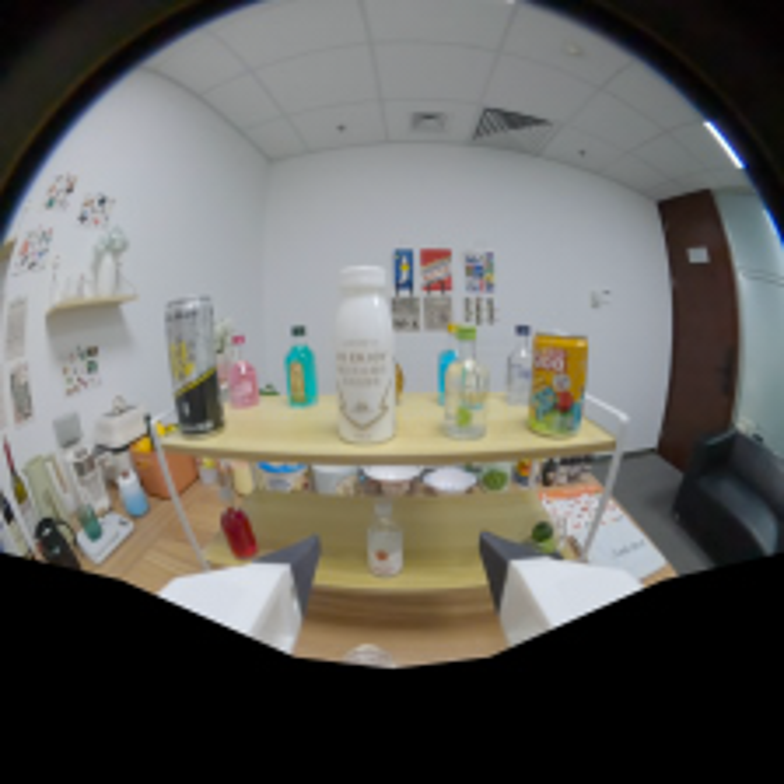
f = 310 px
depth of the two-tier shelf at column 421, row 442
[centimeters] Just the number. 26.2
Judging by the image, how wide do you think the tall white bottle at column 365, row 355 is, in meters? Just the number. 0.046
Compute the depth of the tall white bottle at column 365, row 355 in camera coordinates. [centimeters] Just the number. 24.1
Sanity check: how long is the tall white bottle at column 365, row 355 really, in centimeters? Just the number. 14.6
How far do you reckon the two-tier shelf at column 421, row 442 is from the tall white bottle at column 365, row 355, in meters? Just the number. 0.089
